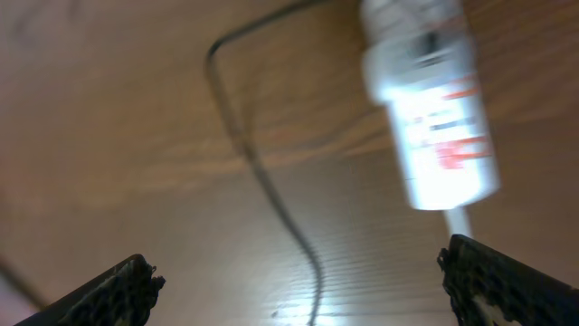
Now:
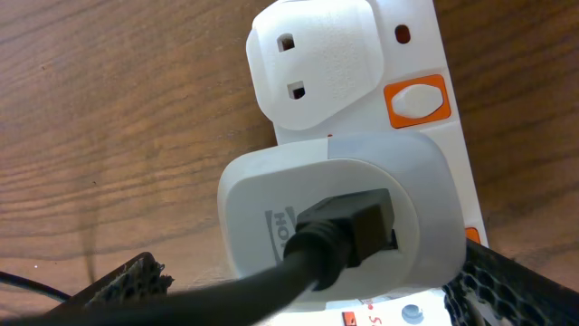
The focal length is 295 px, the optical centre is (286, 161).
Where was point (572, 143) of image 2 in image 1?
[494, 51]
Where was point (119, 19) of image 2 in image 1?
out of view
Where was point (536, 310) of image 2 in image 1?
on the gripper
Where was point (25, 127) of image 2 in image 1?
[205, 58]
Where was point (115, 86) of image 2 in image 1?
[272, 33]
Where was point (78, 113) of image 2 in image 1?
[245, 48]
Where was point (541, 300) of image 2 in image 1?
on the gripper
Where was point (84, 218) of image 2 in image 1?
[246, 108]
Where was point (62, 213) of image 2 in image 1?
[229, 106]
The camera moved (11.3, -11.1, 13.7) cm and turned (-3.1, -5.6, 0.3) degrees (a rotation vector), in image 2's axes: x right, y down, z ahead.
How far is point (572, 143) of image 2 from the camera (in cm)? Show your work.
Match in image 1: (494, 51)
Lens distortion: small
Without the rotation = (494, 51) rotated by (3.1, 5.6, -0.3) degrees = (546, 21)
Shift in y = 21 - 143 = -122 px
Pixels from centre = 21 - 161 = -140 px
Depth = (focal length * move down - pixels from centre * move ahead) / shift = (295 * (-11.1) - (-140) * 13.7) / (-122) = (-3274.5 - (-1918)) / (-122) = -1356.5 / (-122) = 11.1 cm
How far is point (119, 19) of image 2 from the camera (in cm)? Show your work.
Match in image 1: out of view, so can't triangulate
Depth by eye: about 16.4 cm
